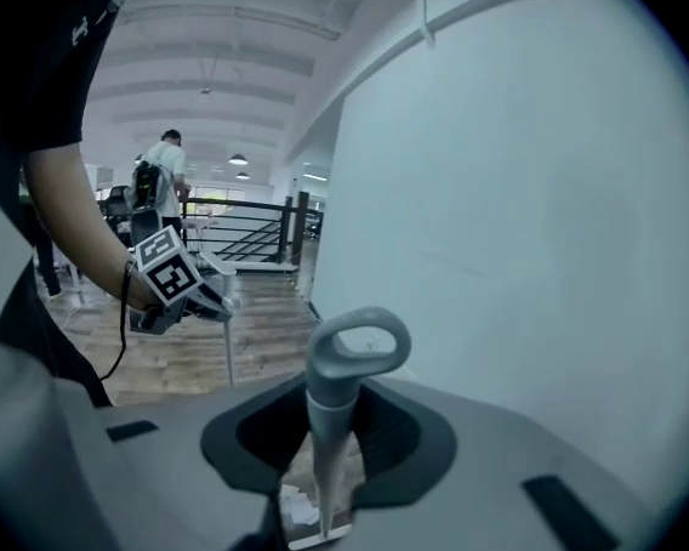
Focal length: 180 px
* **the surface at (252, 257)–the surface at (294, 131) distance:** 7.9 feet.
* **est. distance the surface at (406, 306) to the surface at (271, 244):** 8.5 feet.
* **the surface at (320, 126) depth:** 6.1 feet.
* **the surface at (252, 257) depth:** 9.2 feet.
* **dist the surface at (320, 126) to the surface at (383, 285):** 7.1 feet.
